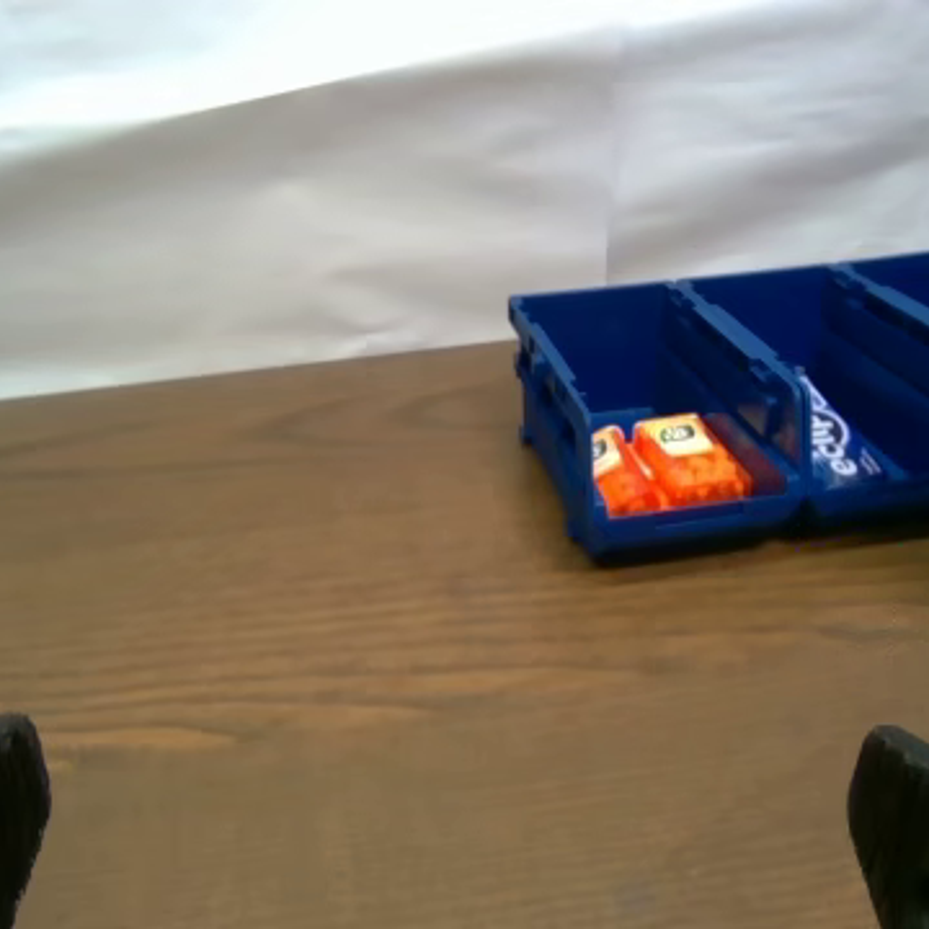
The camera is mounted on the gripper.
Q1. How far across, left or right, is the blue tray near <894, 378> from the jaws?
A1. 22.4 cm right or so.

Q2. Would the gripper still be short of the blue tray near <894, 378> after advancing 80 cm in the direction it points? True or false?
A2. false

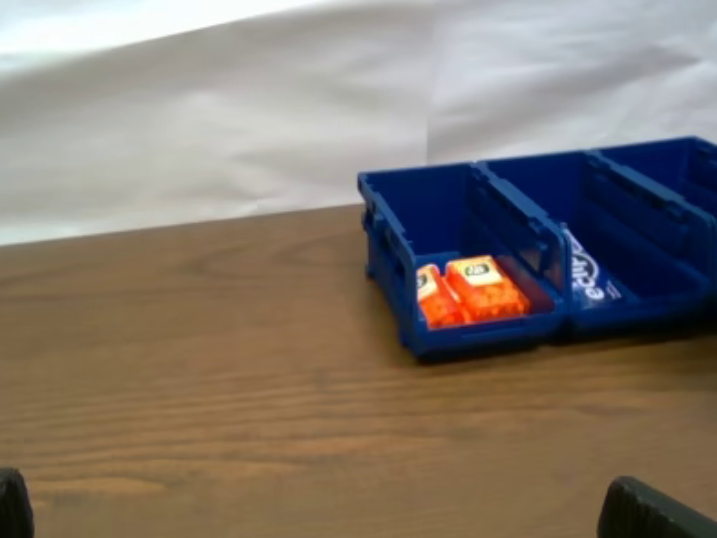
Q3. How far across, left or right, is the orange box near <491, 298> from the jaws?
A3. 10.8 cm right or so.

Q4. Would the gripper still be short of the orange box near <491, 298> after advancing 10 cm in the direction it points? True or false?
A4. true

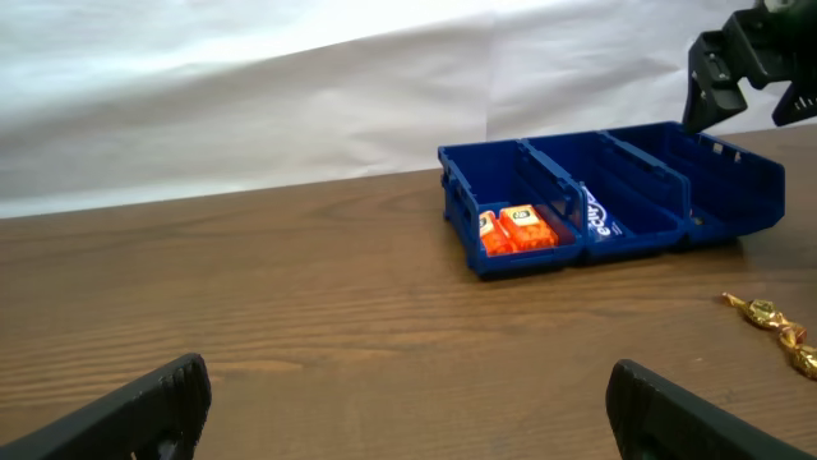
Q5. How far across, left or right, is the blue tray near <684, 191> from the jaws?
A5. 24.3 cm right or so.

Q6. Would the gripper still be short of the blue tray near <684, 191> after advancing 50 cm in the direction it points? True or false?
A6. false

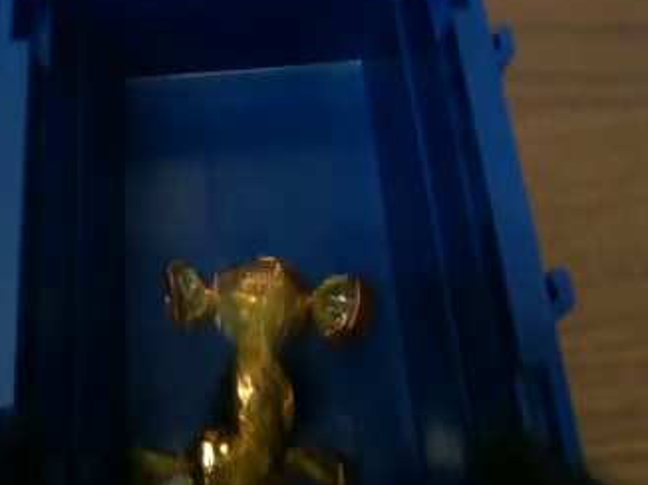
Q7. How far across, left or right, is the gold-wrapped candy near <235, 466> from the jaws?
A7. 0.8 cm left or so.

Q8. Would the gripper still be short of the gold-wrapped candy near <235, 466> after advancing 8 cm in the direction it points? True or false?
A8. false

